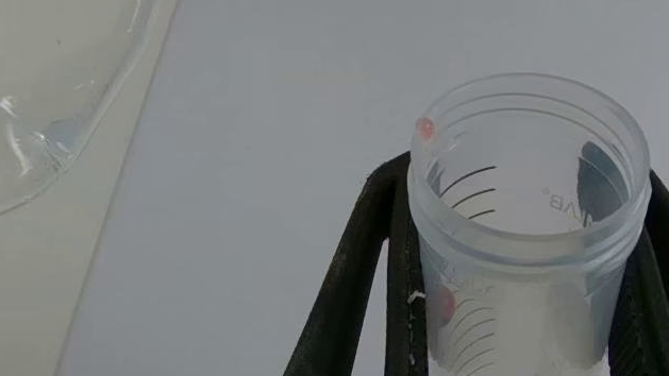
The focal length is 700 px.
Q1. Not the pixel distance, the real one: how far is point [231, 286] from point [612, 297]?
A1. About 9.3 inches.

Q2. Along the viewing direction, how far away is point [632, 308]?
A2. Around 4.8 inches.

Q3. quick q: point [391, 142] under 6 inches from the cam? (yes/no)
A3. no

